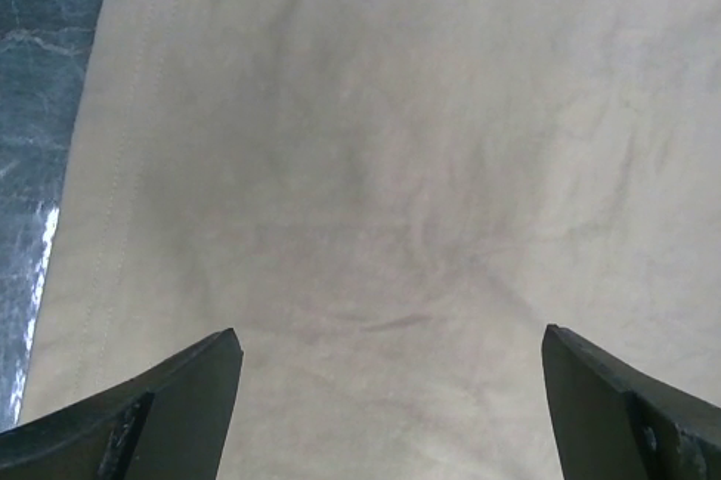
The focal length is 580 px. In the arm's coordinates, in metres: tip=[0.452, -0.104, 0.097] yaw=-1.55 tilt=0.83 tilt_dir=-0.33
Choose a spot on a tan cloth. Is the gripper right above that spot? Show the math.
Tan cloth: pixel (381, 144)
Spot straight below the gripper: (318, 296)
Gap right in the image ~ 0.025 m
Gap up in the image ~ 0.058 m
Image right, in the arm's axes = (cos(yaw), sin(yaw)) = (cos(-1.55), sin(-1.55)) = (0.021, -1.000)
Image up, in the arm's axes = (-sin(yaw), cos(yaw)) = (1.000, 0.021)
Move = gap right * image right + gap up * image up = 0.025 * (0.021, -1.000) + 0.058 * (1.000, 0.021) = (0.059, -0.024) m
Goal = tip + move = (0.452, -0.104) + (0.059, -0.024) = (0.511, -0.128) m
Length of the move = sqrt(0.059**2 + (-0.024)**2) = 0.064 m
Lined up (within 0.02 m)? 0.064 >= 0.02, so no
